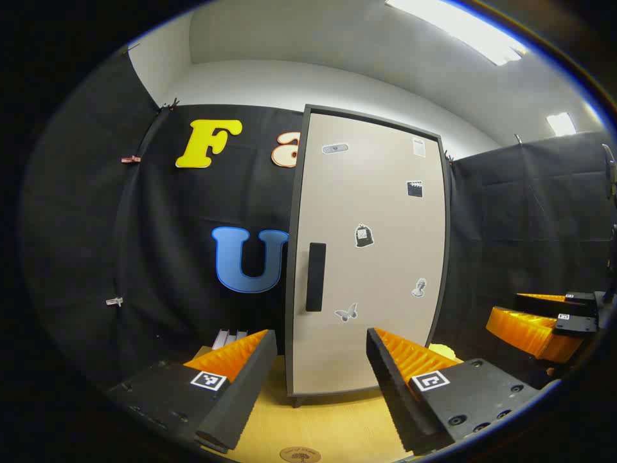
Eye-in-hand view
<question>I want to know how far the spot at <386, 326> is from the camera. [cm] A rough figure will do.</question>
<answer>Roughly 40 cm.</answer>
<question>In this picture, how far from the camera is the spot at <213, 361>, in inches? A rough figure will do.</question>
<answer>Depth: 4 in.</answer>
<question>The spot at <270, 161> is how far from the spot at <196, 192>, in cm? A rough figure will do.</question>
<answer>Roughly 37 cm.</answer>
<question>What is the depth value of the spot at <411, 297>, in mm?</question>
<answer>Maybe 407 mm.</answer>
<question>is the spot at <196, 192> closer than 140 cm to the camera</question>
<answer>Yes.</answer>
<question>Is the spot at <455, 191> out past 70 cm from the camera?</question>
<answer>Yes.</answer>
